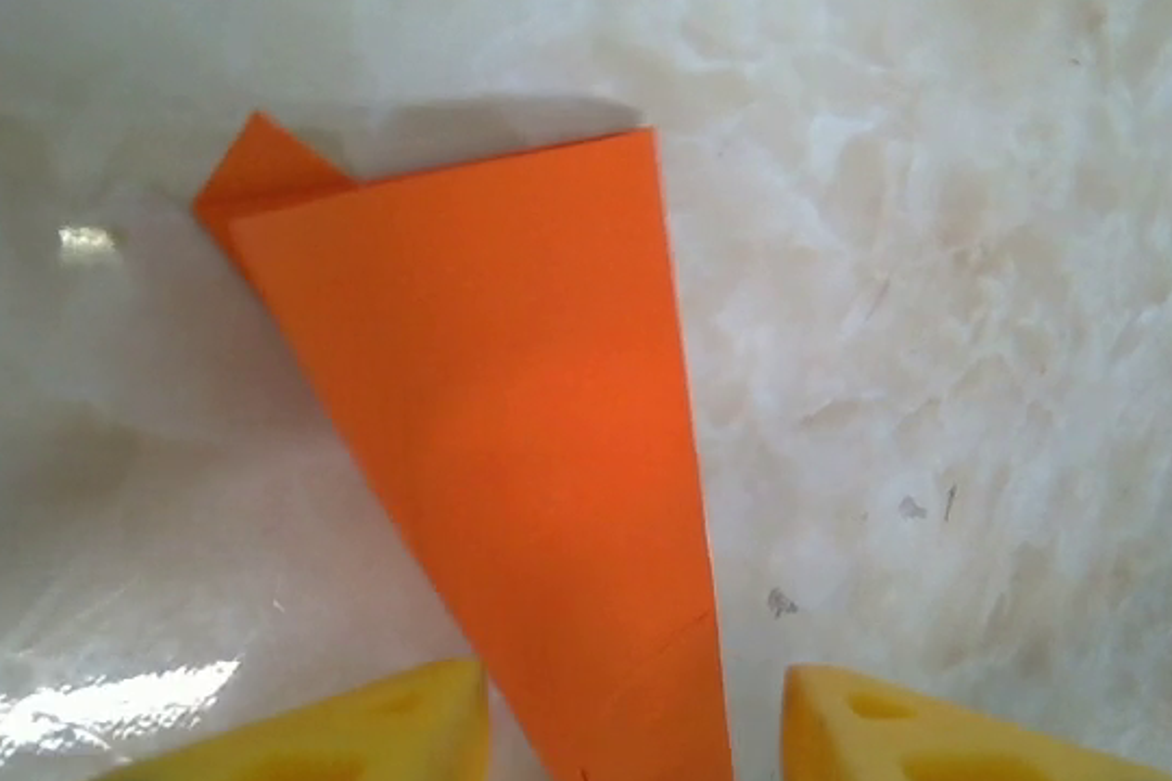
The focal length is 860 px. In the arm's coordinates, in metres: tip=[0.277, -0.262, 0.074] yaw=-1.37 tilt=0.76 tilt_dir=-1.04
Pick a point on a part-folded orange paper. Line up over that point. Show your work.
Part-folded orange paper: pixel (478, 317)
Where the gripper would land: (395, 542)
Error right in the image: about 0.013 m
Error up in the image: about 0.036 m
Image right, in the arm's axes = (cos(yaw), sin(yaw)) = (cos(-1.37), sin(-1.37)) = (0.199, -0.980)
Image up, in the arm's axes = (-sin(yaw), cos(yaw)) = (0.980, 0.199)
Move = error right * image right + error up * image up = 0.013 * (0.199, -0.980) + 0.036 * (0.980, 0.199) = (0.038, -0.006) m
Target = tip + move = (0.277, -0.262) + (0.038, -0.006) = (0.315, -0.268) m
Distance to move = sqrt(0.038^2 + (-0.006)^2) = 0.038 m
Lined up before the move (within 0.02 m)? 0.038 >= 0.02, so no
